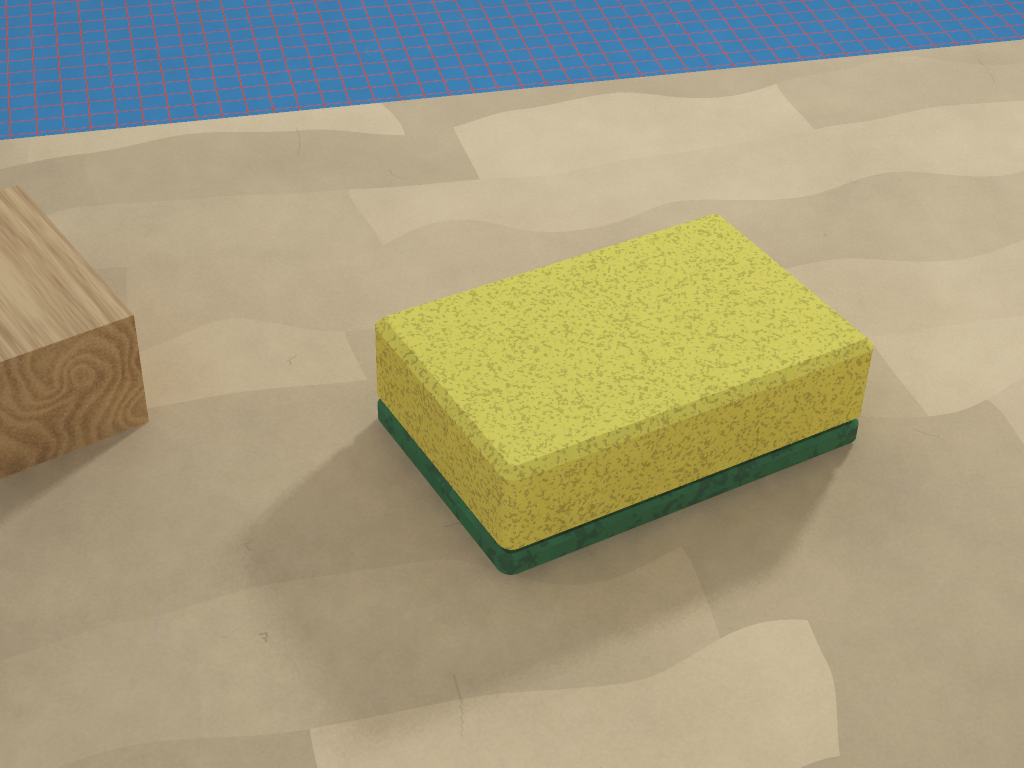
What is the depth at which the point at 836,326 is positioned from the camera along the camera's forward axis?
14.55 inches

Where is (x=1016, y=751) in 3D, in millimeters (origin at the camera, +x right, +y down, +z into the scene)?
(92, 67, 316)

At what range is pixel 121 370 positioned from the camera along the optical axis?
371mm

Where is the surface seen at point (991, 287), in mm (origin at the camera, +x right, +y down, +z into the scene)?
(120, -24, 432)

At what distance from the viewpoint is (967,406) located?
395 mm

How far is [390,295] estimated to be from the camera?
0.423 metres

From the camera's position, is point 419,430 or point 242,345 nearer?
point 419,430

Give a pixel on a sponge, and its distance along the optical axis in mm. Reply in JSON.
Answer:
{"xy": [616, 388], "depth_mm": 351}

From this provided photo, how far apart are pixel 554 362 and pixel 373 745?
9.0 centimetres

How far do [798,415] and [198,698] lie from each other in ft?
0.452

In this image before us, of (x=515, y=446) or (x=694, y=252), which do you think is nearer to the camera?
(x=515, y=446)

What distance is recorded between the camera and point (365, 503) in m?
0.364

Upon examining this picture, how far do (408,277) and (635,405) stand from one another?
0.102m

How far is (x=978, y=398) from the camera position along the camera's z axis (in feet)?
1.302

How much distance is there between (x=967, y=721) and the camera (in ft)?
1.053

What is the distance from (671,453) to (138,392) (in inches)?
4.64

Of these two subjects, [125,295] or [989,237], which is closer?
[125,295]

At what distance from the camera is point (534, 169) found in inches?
18.55
